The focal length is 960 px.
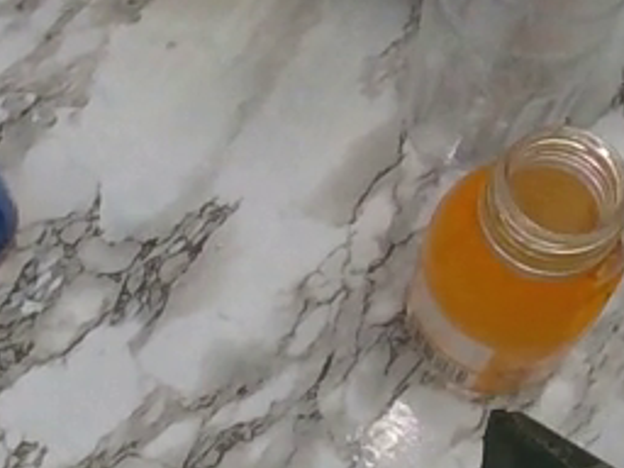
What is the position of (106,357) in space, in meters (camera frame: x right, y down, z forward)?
(-0.080, 0.048, 0.364)

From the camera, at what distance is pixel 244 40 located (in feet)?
1.381

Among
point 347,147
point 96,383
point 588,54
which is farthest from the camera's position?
point 347,147

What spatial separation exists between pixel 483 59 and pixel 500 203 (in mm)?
65

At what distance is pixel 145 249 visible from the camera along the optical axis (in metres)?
0.382

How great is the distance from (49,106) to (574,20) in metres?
0.225

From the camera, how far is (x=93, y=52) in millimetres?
418

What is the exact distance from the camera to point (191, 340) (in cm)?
36.7

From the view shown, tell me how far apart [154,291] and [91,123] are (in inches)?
3.22

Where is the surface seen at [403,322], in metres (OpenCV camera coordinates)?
(0.035, 0.035, 0.371)

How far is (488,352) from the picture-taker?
0.310 m

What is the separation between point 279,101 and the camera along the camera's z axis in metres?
0.409

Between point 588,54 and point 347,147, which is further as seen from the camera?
point 347,147

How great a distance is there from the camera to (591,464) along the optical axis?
0.388 ft

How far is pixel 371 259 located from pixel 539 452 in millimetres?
258

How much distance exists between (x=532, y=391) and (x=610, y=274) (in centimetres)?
8.4

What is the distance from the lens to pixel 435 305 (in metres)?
0.312

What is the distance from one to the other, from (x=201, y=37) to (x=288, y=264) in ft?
0.370

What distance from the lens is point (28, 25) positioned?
423mm

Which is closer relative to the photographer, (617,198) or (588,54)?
(617,198)

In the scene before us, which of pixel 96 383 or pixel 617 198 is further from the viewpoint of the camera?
pixel 96 383

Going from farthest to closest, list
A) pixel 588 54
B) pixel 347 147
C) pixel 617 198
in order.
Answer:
pixel 347 147, pixel 588 54, pixel 617 198

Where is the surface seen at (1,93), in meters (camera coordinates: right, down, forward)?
(-0.134, -0.060, 0.409)
